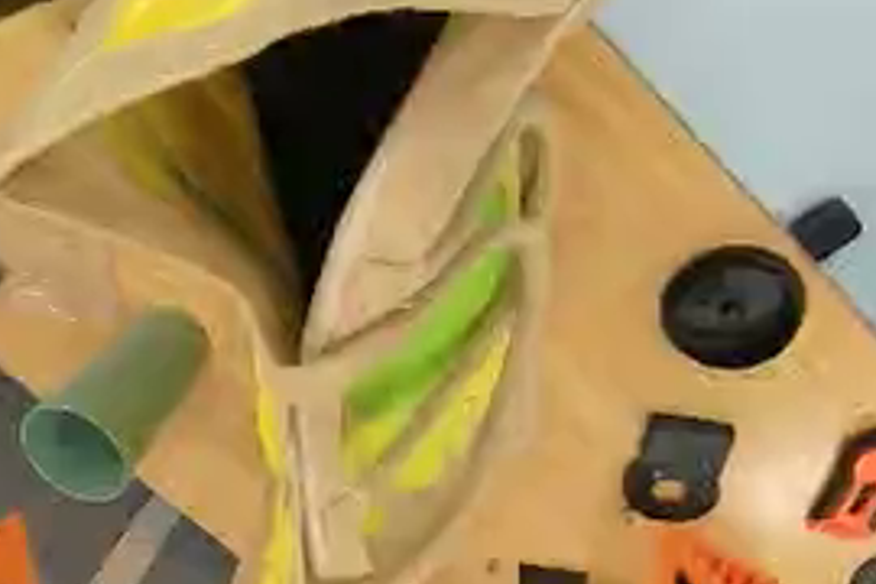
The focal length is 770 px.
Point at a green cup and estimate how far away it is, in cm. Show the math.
Pixel: (76, 462)
Opposite edges: (46, 480), (199, 327)
Size in pixels = √((199 - 46)² + (480 - 327)²) = 216 px
Physical size ≈ 18.3 cm
Depth = focal length × physical size / size in pixels = 770 × 18.3 / 216 = 65.2 cm
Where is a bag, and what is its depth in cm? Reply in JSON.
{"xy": [287, 115], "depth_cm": 53.0}
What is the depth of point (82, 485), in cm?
61.1
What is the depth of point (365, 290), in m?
0.300
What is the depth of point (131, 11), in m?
0.293
